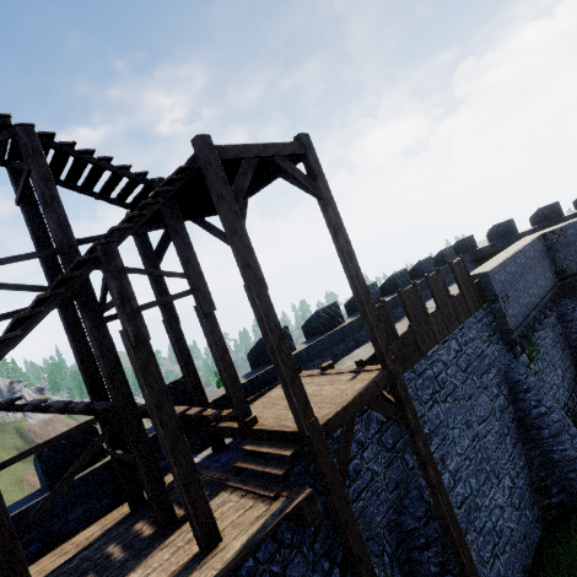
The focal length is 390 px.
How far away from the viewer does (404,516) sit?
10.1m

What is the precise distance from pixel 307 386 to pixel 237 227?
17.2 ft

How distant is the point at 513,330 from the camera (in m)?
16.2

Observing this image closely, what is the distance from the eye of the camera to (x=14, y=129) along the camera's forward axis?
7132 millimetres

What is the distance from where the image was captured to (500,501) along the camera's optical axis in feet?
44.4

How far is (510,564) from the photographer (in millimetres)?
13020

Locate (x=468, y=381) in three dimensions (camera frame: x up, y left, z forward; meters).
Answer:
(-3.17, -6.19, 14.05)

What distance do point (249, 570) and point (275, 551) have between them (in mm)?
607

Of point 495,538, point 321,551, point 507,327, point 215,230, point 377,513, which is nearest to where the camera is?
point 321,551

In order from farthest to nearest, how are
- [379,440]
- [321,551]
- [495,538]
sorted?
[495,538], [379,440], [321,551]

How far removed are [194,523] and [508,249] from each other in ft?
63.1

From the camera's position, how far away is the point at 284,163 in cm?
880

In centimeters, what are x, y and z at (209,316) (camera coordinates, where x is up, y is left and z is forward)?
(-61, 183, 894)

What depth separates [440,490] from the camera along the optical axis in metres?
9.55

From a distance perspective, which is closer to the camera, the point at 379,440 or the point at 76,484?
the point at 76,484

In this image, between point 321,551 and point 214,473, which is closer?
point 321,551

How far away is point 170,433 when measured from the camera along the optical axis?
6.20m

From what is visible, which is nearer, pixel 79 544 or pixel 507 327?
pixel 79 544

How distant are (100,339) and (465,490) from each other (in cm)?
1147

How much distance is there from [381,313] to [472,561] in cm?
623

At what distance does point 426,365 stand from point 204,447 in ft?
23.4

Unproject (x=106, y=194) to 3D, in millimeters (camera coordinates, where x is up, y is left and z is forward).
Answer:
(2360, 4571, 9526)

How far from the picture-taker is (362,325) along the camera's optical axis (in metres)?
16.6
